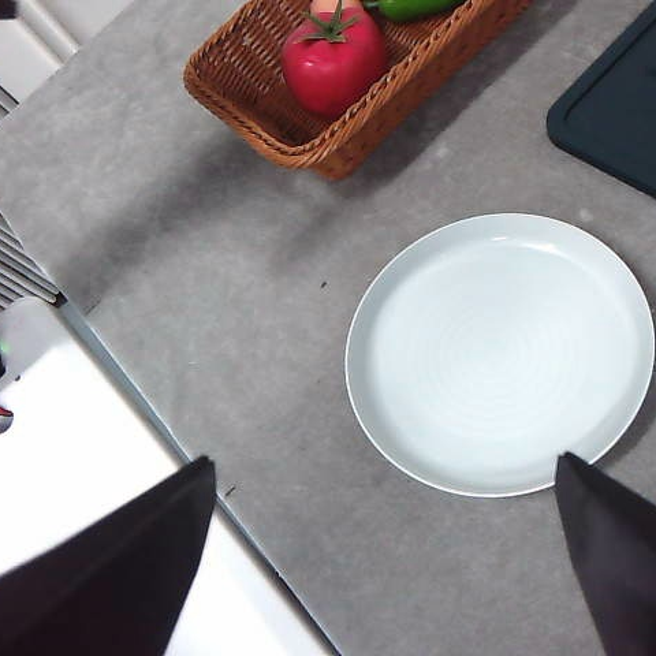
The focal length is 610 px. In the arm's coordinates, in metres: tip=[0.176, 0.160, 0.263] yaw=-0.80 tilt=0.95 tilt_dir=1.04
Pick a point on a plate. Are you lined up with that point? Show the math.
Plate: at (500, 353)
Going straight down, the gripper lands at: (546, 609)
Offset right in the picture ≈ -0.008 m
Offset up in the picture ≈ 0.144 m
Picture right, in the arm's axes = (cos(yaw), sin(yaw)) = (cos(-0.80), sin(-0.80)) = (0.697, -0.717)
Picture up, in the arm's axes = (-sin(yaw), cos(yaw)) = (0.717, 0.697)
Move = offset right · picture right + offset up · picture up = -0.008 · (0.697, -0.717) + 0.144 · (0.717, 0.697) = (0.098, 0.106) m
New position = tip + move = (0.176, 0.160) + (0.098, 0.106) = (0.274, 0.266) m
Length of the move = √(0.098² + 0.106²) = 0.144 m
Lined up (within 0.02 m)? 0.144 ≥ 0.02, so no
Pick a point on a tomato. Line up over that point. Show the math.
Tomato: at (335, 63)
Going straight down, the gripper lands at: (546, 609)
Offset right in the picture ≈ -0.101 m
Offset up in the picture ≈ 0.371 m
Picture right, in the arm's axes = (cos(yaw), sin(yaw)) = (cos(-0.80), sin(-0.80)) = (0.697, -0.717)
Picture up, in the arm's axes = (-sin(yaw), cos(yaw)) = (0.717, 0.697)
Move = offset right · picture right + offset up · picture up = -0.101 · (0.697, -0.717) + 0.371 · (0.717, 0.697) = (0.196, 0.331) m
New position = tip + move = (0.176, 0.160) + (0.196, 0.331) = (0.372, 0.491) m
Length of the move = √(0.196² + 0.331²) = 0.385 m
Lined up before the move (within 0.02 m)? 0.385 ≥ 0.02, so no
